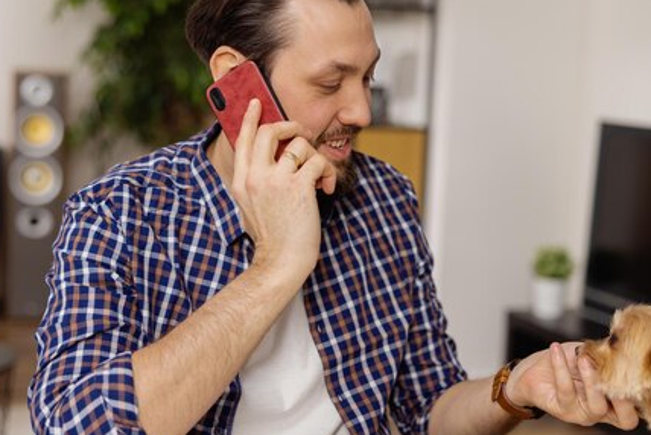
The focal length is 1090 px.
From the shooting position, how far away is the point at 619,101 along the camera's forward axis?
159 inches

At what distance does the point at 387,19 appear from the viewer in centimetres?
462

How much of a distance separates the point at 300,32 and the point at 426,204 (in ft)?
9.55

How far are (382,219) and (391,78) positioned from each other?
10.1 ft

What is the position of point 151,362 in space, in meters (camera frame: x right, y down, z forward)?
(-0.19, 0.16, 1.18)

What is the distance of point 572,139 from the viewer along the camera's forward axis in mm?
4309

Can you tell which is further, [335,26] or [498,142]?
[498,142]

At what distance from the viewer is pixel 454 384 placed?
158 cm

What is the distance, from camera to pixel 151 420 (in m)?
1.17

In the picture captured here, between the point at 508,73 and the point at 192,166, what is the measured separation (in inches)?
113

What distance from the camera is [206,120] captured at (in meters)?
5.47

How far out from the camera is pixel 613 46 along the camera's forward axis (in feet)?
13.3

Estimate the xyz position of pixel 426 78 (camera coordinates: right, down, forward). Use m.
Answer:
(0.41, -0.57, 4.42)

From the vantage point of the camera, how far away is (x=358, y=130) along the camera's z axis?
150 centimetres

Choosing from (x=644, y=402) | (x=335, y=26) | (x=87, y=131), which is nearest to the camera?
(x=644, y=402)

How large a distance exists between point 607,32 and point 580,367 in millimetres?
3095

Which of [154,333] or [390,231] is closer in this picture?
[154,333]

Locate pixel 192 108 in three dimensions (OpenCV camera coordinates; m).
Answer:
(-0.62, -0.51, 5.15)

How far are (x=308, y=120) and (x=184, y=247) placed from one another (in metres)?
0.23

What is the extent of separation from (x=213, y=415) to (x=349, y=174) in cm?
41

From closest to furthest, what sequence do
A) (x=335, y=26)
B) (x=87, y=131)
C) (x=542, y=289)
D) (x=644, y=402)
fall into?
1. (x=644, y=402)
2. (x=335, y=26)
3. (x=542, y=289)
4. (x=87, y=131)

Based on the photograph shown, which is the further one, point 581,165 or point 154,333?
point 581,165

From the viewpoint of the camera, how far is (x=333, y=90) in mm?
1448
